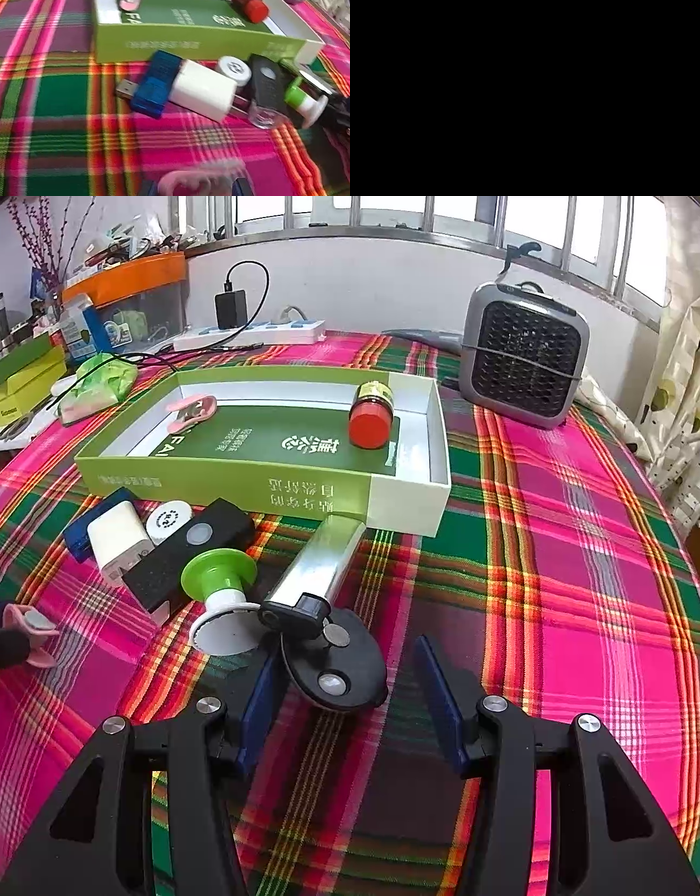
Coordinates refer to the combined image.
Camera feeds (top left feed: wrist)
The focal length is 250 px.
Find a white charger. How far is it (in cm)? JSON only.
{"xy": [203, 89], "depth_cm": 16.3}
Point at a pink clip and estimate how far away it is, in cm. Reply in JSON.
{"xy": [197, 191], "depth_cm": 13.7}
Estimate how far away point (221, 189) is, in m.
0.141
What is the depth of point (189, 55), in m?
0.199
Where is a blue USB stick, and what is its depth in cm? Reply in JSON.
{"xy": [152, 85], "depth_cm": 15.7}
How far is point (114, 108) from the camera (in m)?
0.156
